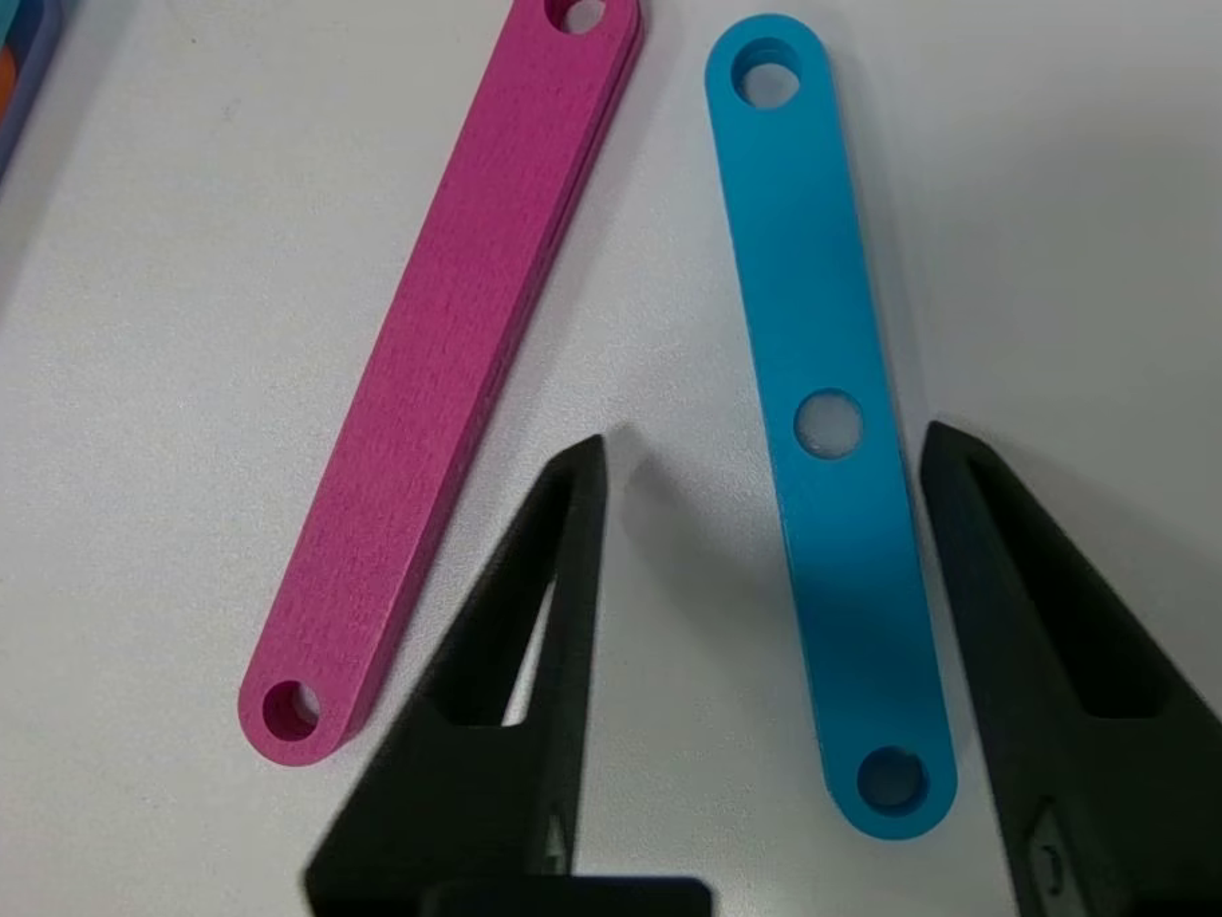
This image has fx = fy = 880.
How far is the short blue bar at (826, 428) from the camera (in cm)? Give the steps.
True span ≈ 1.9 cm
Edges: (766, 439), (897, 416)
Apparent span = √((897 - 766)² + (439 - 416)²) = 133 px
Distance from the camera = focal length · true span / apparent span = 880 · 1.9 / 133 = 12.6 cm
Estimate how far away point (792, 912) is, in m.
0.129
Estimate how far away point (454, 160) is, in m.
0.129
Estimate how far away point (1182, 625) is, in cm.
12.5
